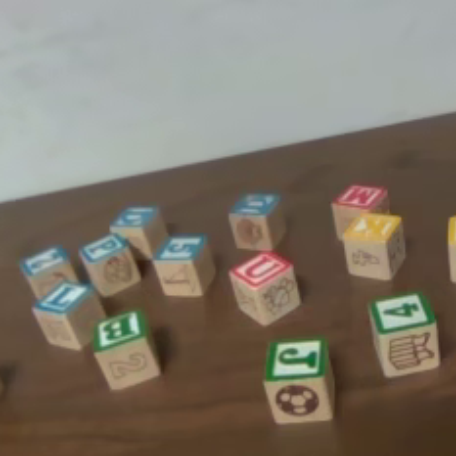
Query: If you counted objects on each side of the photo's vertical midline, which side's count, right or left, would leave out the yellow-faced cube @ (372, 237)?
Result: left
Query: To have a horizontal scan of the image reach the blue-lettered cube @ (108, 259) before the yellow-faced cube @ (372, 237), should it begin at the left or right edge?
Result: left
